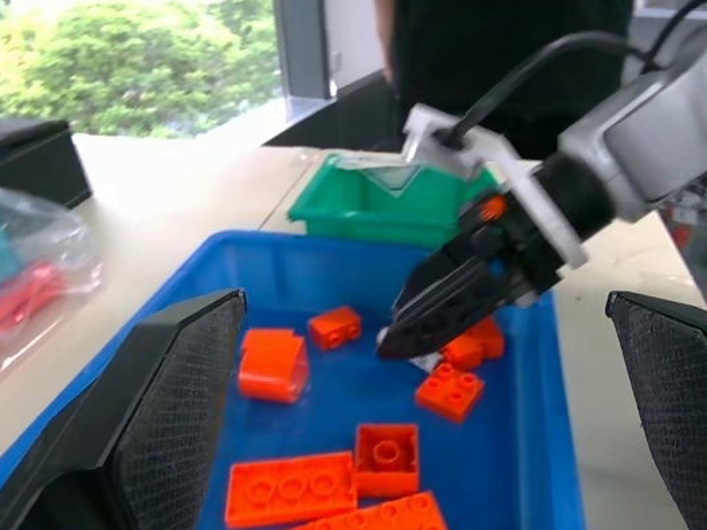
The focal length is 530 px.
true width of the long orange block @ (x=289, y=490)	2.9 centimeters
the long orange block @ (x=289, y=490) observed depth	24.0 centimeters
length estimate for the long orange block @ (x=289, y=490)	5.7 centimeters
